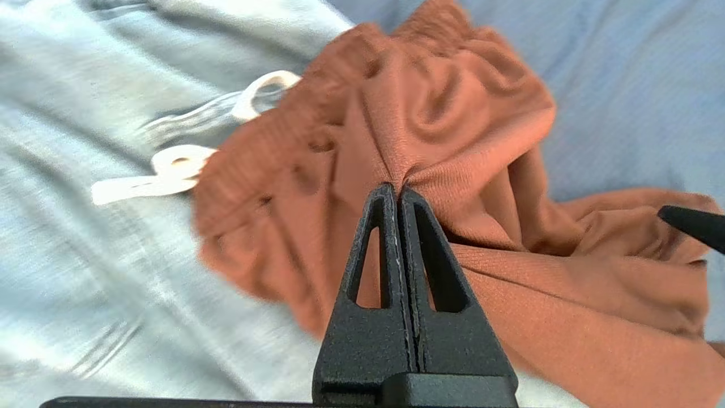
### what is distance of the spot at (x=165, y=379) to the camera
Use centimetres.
The spot at (x=165, y=379) sits about 21.5 centimetres away.

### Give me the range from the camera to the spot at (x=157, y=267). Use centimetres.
It's 21.3 centimetres away.

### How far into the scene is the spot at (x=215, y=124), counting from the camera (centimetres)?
It's roughly 22.0 centimetres from the lens.

